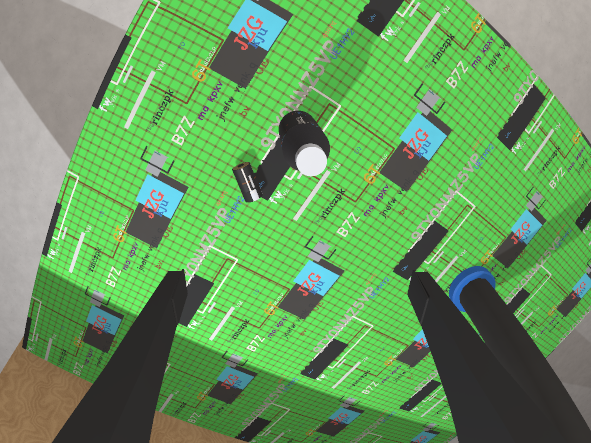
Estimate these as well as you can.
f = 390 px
1. To get the tool pointing straight at the spot at pixel x=420, y=61, which way do I go and by how much (inches)?
I'd say 7.2 inches right and 3.2 inches up.
2. How deep is the bottle located at x=303, y=143 relative to the fingertips, in the gripper's pointing direction (inches)?
Roughly 9.5 inches ahead of the tips.
3. Please report the left/right offset of the battery located at x=247, y=182 from the gripper. In inches, please.
Something like 2.0 inches left.
4. Lateral offset, tool tip to the bottle located at x=303, y=143 (inches)?
0.6 inches right.
5. Estimate how far the spot at pixel x=203, y=91 sits to the left or right of the gripper tips. In inches, please.
Looks like 4.2 inches left.
6. Which way is the spot at pixel x=441, y=83 from the hand, and how far along each of the hand's axes (inches)?
It's 8.6 inches right, 2.1 inches up and 15.2 inches forward.
